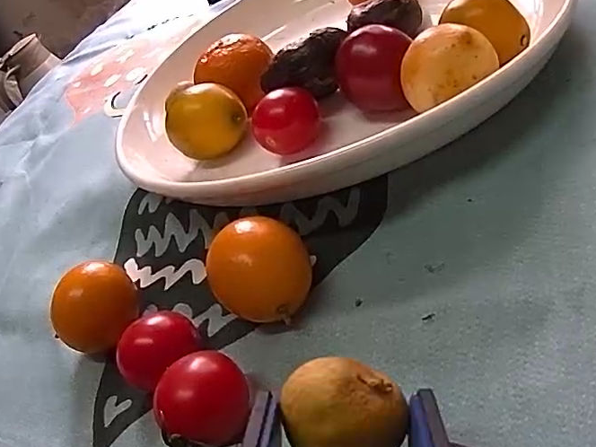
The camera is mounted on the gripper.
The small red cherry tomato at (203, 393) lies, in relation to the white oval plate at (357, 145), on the left side of it in the image.
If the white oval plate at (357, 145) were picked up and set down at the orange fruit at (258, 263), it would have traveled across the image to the left.
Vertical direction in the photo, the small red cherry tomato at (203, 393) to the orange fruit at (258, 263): up.
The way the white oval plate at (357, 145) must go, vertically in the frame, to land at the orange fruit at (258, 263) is down.
